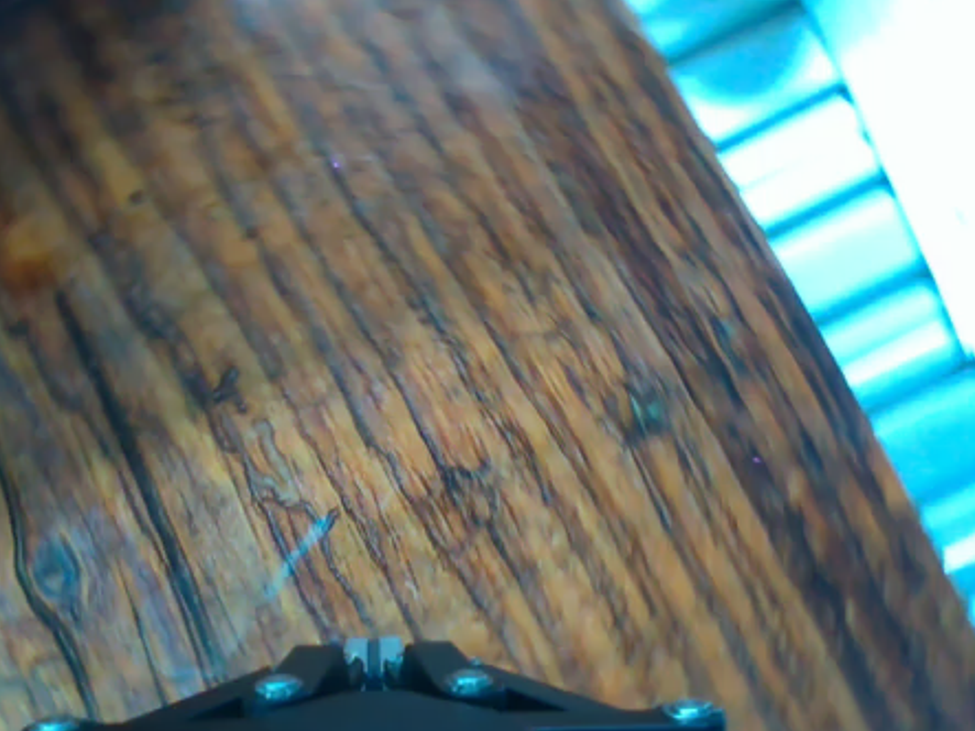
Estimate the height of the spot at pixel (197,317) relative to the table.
Approx. 0.0 inches
